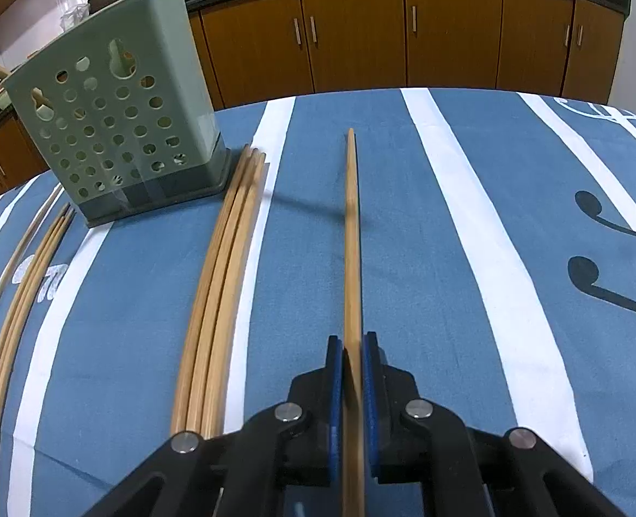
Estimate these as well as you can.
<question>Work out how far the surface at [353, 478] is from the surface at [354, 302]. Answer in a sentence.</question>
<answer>The surface at [353, 478] and the surface at [354, 302] are 7.3cm apart.</answer>
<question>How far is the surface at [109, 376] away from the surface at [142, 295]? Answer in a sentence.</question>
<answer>Taking depth into account, the surface at [109, 376] and the surface at [142, 295] are 5.0cm apart.</answer>
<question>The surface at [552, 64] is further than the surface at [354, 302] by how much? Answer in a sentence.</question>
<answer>Measured from the camera, the surface at [552, 64] sits behind the surface at [354, 302] by 91.0cm.</answer>
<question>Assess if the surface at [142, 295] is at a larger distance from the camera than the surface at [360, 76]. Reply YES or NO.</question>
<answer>NO</answer>
